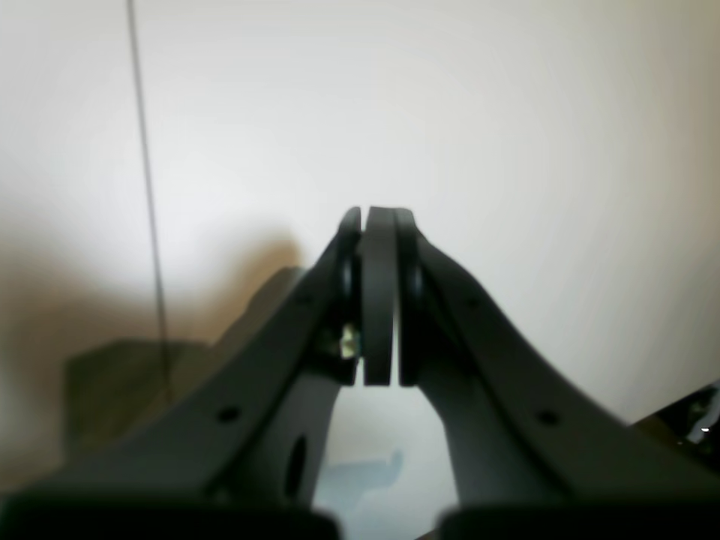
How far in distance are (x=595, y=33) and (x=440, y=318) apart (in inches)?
10.22

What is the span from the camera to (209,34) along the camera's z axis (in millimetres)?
155

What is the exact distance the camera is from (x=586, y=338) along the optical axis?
10.59 inches

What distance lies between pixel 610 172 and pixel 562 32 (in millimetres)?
94

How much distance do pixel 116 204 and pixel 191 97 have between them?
0.047m

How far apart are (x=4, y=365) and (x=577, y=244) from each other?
0.285 metres

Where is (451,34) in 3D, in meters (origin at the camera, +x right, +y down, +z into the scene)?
(0.045, -0.116, 0.200)

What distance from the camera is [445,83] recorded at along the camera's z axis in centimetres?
20.1

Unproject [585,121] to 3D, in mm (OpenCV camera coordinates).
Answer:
(141, -93, 248)

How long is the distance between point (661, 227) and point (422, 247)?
0.957ft

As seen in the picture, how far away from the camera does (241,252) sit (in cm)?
16.8

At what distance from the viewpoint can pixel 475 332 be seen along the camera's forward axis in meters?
0.073

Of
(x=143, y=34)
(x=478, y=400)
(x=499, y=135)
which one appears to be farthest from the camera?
(x=499, y=135)

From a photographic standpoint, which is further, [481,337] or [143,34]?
[143,34]

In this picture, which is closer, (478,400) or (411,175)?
(478,400)

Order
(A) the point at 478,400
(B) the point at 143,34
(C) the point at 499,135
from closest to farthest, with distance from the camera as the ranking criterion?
(A) the point at 478,400 → (B) the point at 143,34 → (C) the point at 499,135

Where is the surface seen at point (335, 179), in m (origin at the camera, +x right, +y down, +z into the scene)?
(-0.010, -0.040, 0.182)

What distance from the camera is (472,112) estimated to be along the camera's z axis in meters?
0.210

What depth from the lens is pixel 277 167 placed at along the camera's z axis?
17.1 cm

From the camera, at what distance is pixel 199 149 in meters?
0.158

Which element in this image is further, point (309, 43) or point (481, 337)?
point (309, 43)

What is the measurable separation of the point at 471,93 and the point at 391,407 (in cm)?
16.7

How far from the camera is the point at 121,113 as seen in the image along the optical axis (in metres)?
0.147
